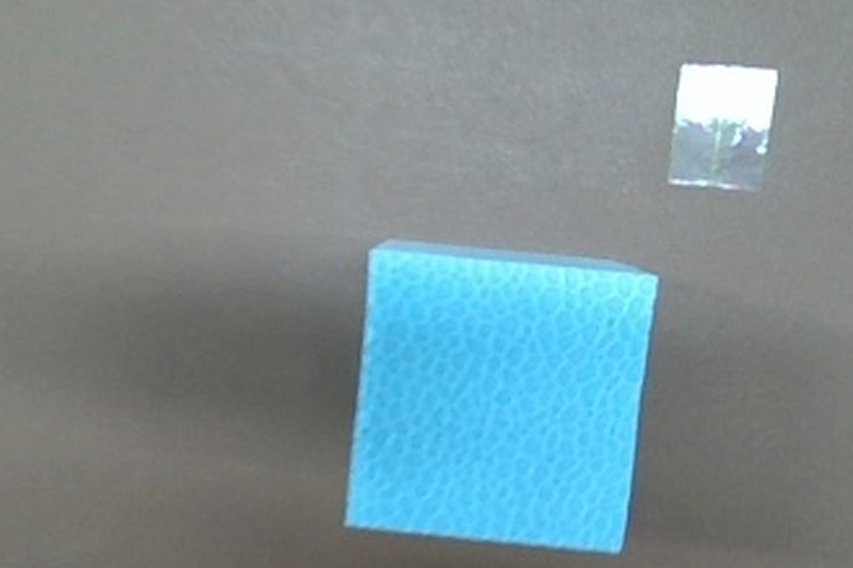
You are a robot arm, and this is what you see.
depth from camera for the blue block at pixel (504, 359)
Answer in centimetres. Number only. 20.9
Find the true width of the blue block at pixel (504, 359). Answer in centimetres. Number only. 5.8
